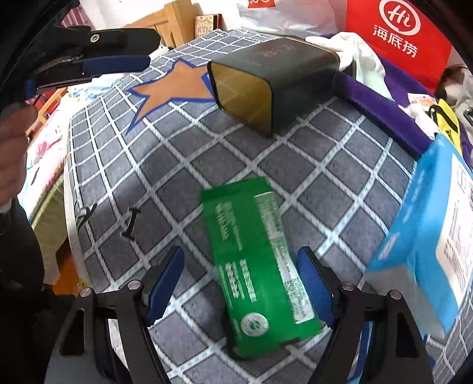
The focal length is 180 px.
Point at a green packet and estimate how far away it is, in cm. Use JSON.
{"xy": [257, 266], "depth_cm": 11.1}
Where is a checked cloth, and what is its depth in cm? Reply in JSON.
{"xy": [296, 165], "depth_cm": 14.3}
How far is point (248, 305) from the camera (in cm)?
10.1
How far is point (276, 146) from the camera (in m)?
0.153
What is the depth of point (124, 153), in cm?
17.2
